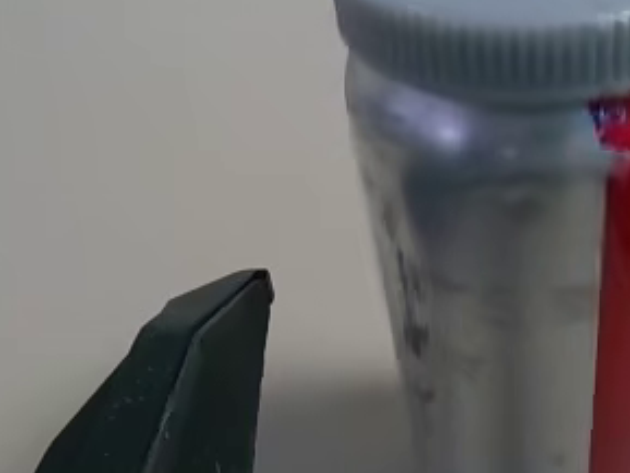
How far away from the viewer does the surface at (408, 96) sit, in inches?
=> 3.9
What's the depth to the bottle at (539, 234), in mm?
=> 99
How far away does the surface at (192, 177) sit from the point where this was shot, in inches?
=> 10.4
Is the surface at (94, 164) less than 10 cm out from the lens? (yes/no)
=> no
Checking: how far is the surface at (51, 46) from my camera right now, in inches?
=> 13.3
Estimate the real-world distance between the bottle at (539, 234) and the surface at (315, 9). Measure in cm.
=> 25.1
